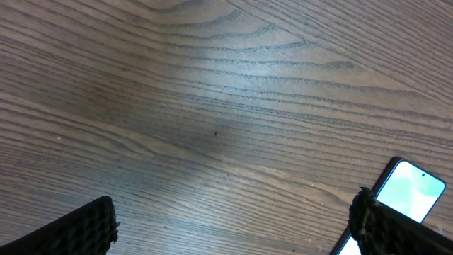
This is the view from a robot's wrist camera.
**Question:** How far are you from the phone? Measure from the fingertips. Round it.
**Answer:** 25 cm

